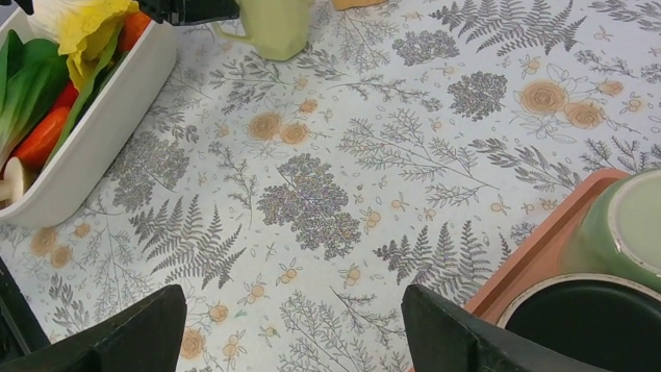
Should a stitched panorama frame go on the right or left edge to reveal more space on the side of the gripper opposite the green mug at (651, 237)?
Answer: left
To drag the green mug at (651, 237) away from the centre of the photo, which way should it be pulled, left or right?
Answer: right
